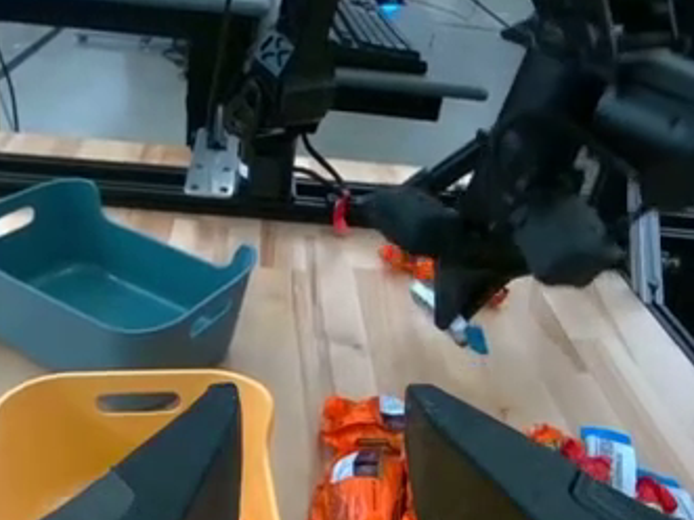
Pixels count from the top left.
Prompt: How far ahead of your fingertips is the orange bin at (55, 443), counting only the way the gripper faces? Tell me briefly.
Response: Roughly 0.224 m.

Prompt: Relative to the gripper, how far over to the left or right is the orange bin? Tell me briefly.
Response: Roughly 0.125 m to the left.

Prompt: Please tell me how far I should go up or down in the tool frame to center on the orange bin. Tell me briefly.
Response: Around 0.148 m down, I think.

